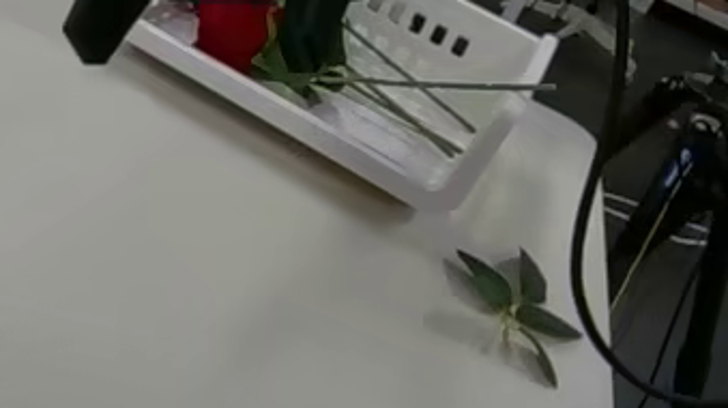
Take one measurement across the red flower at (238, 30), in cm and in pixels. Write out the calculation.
True span ~ 6.6 cm
Edge pixels: (195, 12), (265, 41)
Apparent span = sqrt((265 - 195)**2 + (41 - 12)**2) = 76 px
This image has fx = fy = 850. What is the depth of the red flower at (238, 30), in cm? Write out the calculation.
Depth = focal length * true span / apparent span = 850 * 6.6 / 76 = 73.8 cm
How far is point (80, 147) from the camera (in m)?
0.611
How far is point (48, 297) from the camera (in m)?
0.479
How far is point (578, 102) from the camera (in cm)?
356.3
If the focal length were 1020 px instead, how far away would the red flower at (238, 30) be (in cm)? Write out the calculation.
Depth = focal length * true span / apparent span = 1020 * 6.6 / 76 = 88.6 cm
